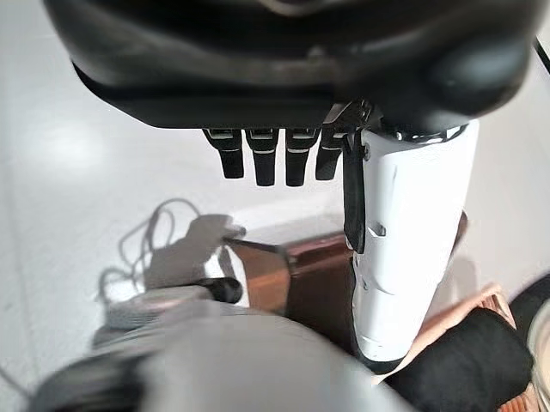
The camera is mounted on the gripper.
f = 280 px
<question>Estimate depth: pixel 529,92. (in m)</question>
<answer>Maybe 1.141 m.</answer>
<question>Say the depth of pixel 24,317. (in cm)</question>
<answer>It's 45.7 cm away.</answer>
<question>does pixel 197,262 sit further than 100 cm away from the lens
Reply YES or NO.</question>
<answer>NO</answer>
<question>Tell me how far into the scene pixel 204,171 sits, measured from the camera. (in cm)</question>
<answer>It's roughly 62.3 cm from the lens.</answer>
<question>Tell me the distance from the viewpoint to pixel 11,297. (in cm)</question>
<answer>I'd say 45.6 cm.</answer>
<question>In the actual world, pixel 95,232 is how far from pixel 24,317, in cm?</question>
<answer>Approximately 16.7 cm.</answer>
